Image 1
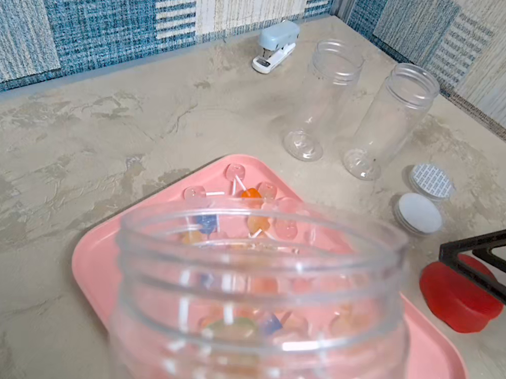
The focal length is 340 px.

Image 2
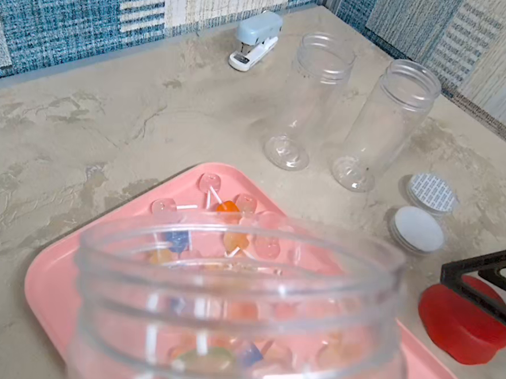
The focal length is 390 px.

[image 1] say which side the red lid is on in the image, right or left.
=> right
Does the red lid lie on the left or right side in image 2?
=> right
